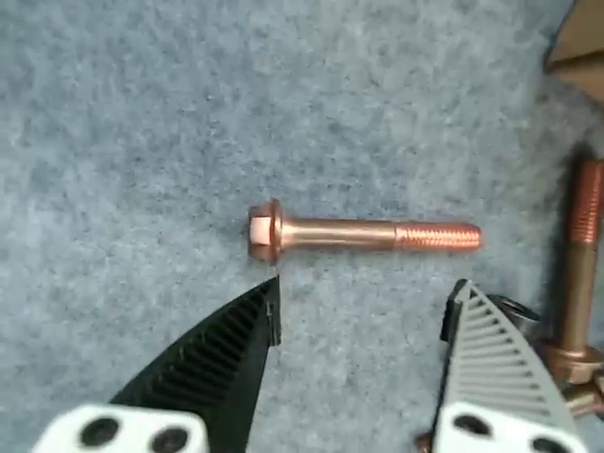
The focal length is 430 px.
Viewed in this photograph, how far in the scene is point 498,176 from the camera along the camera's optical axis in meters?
0.14

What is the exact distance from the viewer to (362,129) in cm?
13.2

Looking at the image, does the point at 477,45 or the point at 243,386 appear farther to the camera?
the point at 477,45

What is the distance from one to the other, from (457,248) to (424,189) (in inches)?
0.86

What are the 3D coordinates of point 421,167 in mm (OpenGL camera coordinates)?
(38, 19, -136)

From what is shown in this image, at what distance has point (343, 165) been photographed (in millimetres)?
135

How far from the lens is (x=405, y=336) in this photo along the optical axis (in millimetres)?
152

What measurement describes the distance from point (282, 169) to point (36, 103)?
75mm

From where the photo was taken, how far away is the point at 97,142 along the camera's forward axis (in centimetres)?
13.0

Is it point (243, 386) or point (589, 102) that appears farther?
point (589, 102)

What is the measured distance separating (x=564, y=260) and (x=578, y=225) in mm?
14

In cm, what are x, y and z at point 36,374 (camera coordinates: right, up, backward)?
(-9.1, -5.1, -14.7)

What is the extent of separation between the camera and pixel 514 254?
146mm

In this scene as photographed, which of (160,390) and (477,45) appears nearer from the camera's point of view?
(160,390)

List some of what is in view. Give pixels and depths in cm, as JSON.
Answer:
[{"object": "carpet", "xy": [142, 113], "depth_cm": 12.8}]

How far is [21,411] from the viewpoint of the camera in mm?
150

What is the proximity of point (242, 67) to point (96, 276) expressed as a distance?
0.267 feet

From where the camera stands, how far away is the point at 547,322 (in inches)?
6.02
